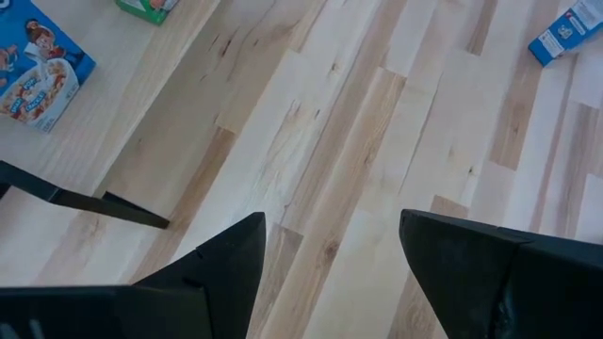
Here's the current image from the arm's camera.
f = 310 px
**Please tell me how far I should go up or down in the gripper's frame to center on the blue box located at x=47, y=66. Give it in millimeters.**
The up/down offset of the blue box located at x=47, y=66 from the tool axis, in the gripper's frame, is 53 mm up.

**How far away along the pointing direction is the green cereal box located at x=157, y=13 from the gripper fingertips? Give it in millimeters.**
I'd say 192 mm.

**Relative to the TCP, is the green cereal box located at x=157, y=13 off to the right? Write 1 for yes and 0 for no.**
0

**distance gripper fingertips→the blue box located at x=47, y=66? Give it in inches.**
approx 9.4 in

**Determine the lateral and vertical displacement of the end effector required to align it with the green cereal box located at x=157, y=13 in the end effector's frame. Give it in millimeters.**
Shift 136 mm to the left and 95 mm up.

